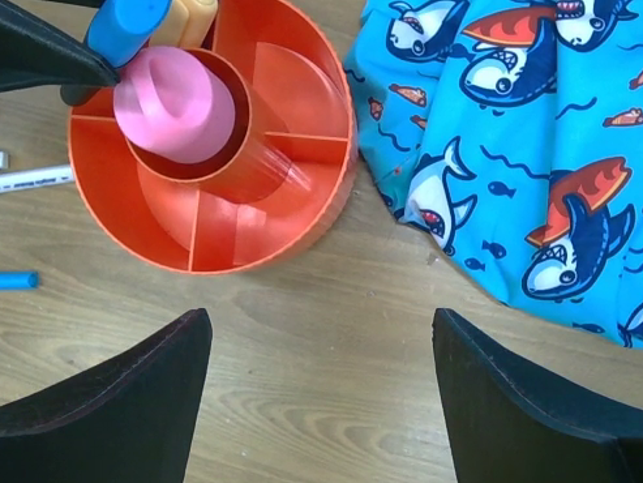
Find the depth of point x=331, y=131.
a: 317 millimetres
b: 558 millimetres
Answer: a
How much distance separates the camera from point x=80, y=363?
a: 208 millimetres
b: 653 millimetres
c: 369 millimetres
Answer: c
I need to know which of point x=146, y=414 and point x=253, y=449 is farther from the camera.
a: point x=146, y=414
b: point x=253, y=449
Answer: b
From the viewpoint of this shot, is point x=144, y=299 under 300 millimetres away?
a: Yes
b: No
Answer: b
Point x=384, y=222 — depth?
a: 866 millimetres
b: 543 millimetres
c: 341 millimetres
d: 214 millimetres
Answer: c
